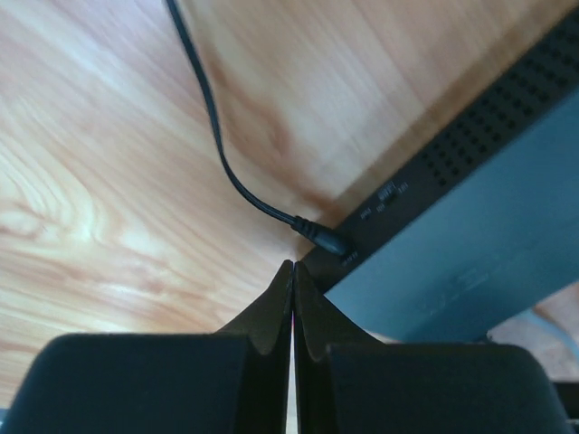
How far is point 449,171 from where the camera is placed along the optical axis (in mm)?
113

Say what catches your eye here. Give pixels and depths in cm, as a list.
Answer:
- switch (488, 216): 11.9 cm
- thin black power plug (327, 240): 13.4 cm

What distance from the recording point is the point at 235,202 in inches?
5.26

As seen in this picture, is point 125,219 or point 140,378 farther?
point 125,219

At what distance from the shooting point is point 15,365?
19.2cm

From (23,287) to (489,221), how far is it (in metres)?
0.189

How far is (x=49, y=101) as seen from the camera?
0.329 feet

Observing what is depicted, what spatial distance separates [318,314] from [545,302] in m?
0.198

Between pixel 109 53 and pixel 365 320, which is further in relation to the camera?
pixel 365 320

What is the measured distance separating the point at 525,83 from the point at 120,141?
0.411 ft

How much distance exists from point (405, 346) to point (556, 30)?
0.385 ft

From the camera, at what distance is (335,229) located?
14.8 centimetres

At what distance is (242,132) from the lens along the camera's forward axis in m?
0.115

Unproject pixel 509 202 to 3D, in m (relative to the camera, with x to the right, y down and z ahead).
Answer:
(0.071, -0.005, 0.115)

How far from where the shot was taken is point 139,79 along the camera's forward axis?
0.099 meters

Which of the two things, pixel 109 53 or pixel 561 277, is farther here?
pixel 561 277

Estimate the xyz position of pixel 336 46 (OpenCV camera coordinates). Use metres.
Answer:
(0.011, -0.049, 0.100)

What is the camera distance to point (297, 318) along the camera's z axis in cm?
9.1
